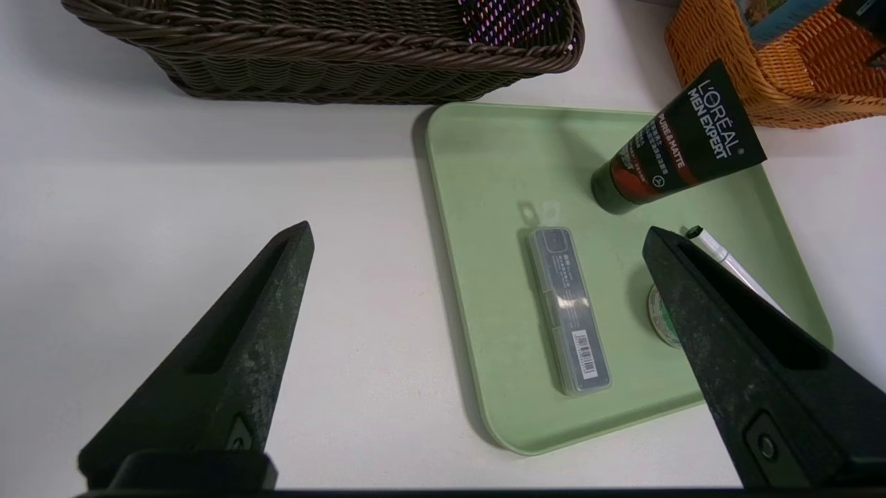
Question: How long do you think the grey case is?
Answer: 0.125m.

Question: Work out how far the grey case is from the camera's viewpoint.
Answer: 0.327m.

Question: How far does the camera sit from the black tube?
Answer: 0.319m.

